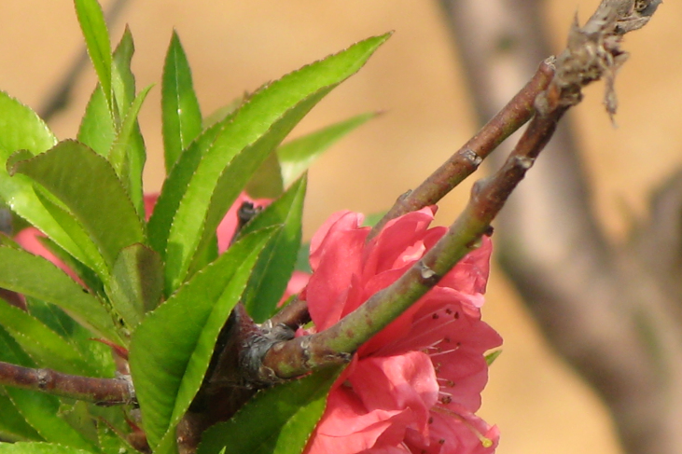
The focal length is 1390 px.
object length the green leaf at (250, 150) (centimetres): 4.7
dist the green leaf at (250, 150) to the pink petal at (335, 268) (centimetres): 2.1
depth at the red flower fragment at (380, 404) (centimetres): 18.1
